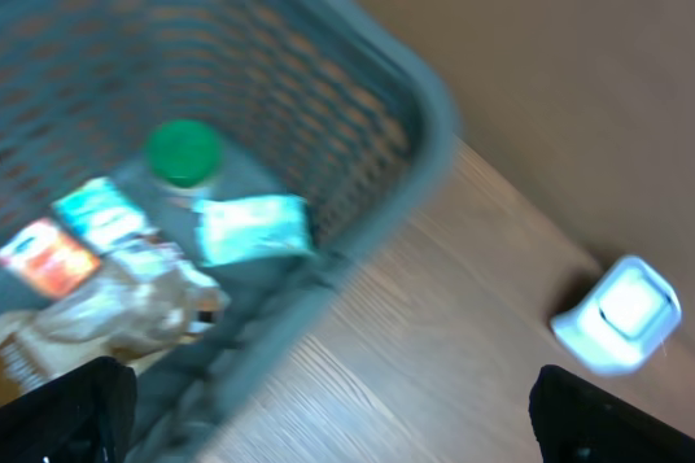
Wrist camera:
**Question:** Let me know the depth of the pale green packet @ (252, 227).
1. 0.469 m
2. 0.743 m
3. 0.297 m
**Answer:** 1

**Question:** Let me know the depth of the green-lidded jar.
1. 0.889 m
2. 0.198 m
3. 0.093 m
4. 0.419 m
**Answer:** 4

**Question:** For alignment with the green-lidded jar, would you move the gripper left or right?
1. left
2. right
**Answer:** 1

**Question:** how much do we shift the wrist sideways to center the fingers on the pale green packet @ (252, 227)
1. left by 0.087 m
2. right by 0.087 m
**Answer:** 1

